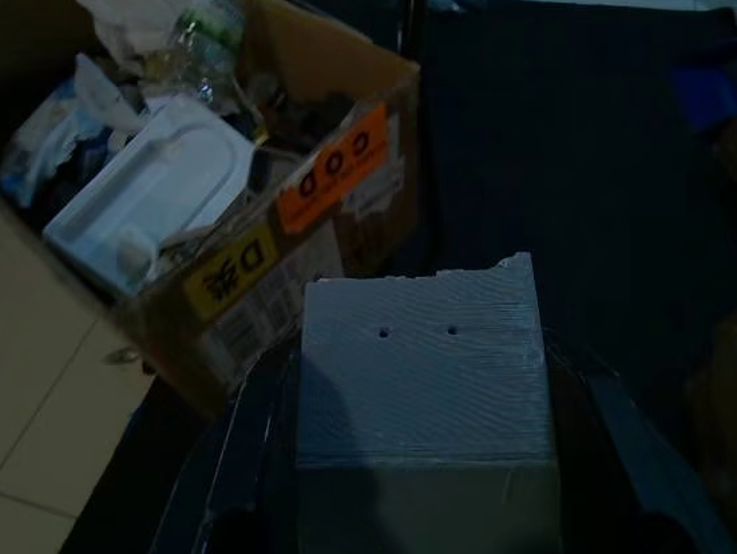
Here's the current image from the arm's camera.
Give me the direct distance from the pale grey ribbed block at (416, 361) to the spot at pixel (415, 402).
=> Somewhere around 0.3 inches.
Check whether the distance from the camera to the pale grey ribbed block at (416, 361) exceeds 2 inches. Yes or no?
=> yes
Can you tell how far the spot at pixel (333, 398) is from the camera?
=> That's 3.5 inches.
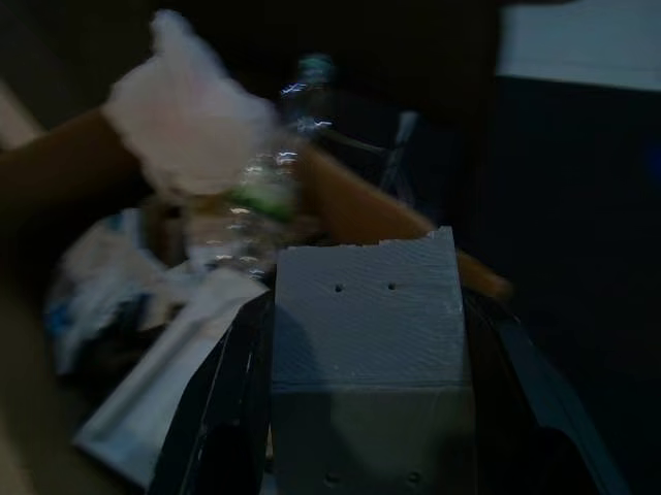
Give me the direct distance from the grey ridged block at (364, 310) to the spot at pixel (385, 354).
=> Somewhere around 0.4 inches.
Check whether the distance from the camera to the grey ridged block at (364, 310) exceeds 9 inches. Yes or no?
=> no
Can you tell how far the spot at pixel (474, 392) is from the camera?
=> That's 3.4 inches.
